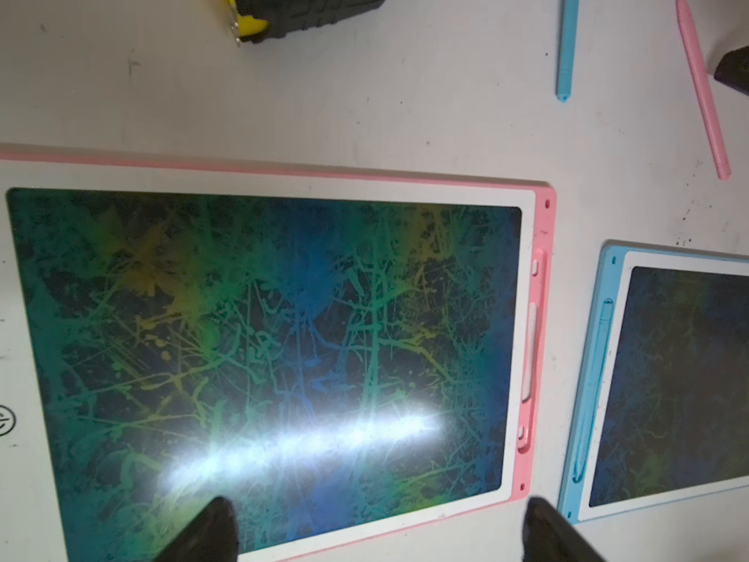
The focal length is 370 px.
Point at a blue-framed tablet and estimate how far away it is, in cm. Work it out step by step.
Position in the image: (701, 379)
Endpoints: (680, 499), (723, 256)
Size in pixels = √((723 - 680)² + (499 - 256)²) = 247 px
Physical size ≈ 19.1 cm
Depth = focal length × physical size / size in pixels = 370 × 19.1 / 247 = 28.6 cm
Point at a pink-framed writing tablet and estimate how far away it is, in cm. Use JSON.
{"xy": [252, 350], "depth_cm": 17.8}
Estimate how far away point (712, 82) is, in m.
0.25
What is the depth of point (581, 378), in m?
0.25
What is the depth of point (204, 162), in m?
0.16
